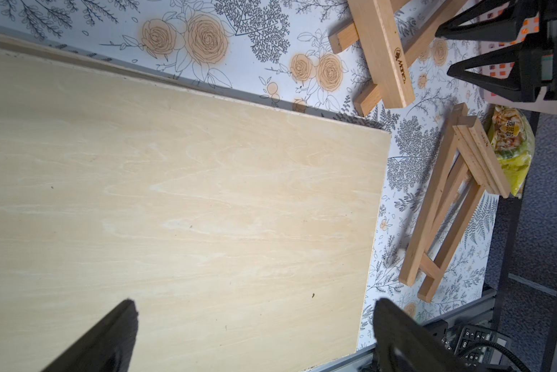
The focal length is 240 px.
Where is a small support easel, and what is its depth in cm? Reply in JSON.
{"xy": [465, 138], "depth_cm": 37.0}
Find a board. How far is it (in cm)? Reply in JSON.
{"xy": [91, 188], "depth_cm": 18.6}
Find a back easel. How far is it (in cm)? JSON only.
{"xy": [374, 7], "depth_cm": 24.3}
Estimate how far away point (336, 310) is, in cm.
32.4
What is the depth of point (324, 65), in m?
0.28
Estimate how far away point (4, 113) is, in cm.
16.0
